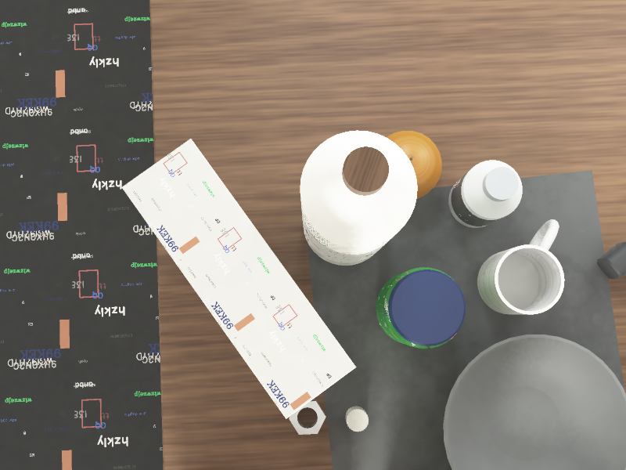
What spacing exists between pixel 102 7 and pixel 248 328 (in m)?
1.48

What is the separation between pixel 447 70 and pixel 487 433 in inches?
14.91

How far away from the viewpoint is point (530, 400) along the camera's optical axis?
2.623ft

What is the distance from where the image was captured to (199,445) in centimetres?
79.8

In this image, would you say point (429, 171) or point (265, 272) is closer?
point (265, 272)

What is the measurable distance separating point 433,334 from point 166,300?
0.28 m

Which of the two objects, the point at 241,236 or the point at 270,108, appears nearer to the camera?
the point at 241,236

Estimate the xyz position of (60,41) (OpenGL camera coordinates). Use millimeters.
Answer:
(-580, 444, -1810)

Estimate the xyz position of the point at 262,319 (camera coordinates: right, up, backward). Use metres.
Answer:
(-0.034, -0.057, -0.537)

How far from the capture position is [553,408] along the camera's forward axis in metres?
0.80

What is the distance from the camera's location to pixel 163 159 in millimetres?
547

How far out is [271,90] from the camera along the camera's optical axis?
83.5 centimetres

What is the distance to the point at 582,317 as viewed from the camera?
2.664 feet

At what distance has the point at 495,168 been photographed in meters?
0.71

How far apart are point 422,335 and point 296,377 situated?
7.57 inches

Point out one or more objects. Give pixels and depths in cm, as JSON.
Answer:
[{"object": "bottle", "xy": [355, 196], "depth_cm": 53.1}]

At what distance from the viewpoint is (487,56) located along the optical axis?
83.9cm

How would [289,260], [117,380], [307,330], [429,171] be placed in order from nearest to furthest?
[307,330] < [429,171] < [289,260] < [117,380]
